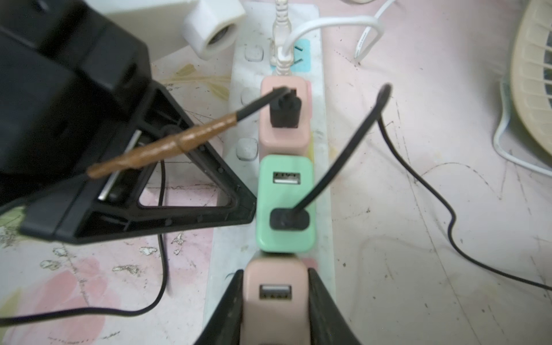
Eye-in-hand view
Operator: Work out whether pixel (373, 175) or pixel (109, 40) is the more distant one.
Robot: Pixel (373, 175) is further.
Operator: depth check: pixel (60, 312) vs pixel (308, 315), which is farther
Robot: That's pixel (60, 312).
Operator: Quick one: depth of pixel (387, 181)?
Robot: 166 mm or so.
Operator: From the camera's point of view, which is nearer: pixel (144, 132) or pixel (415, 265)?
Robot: That's pixel (144, 132).
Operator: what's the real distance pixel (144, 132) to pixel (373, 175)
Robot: My estimate is 167 mm.
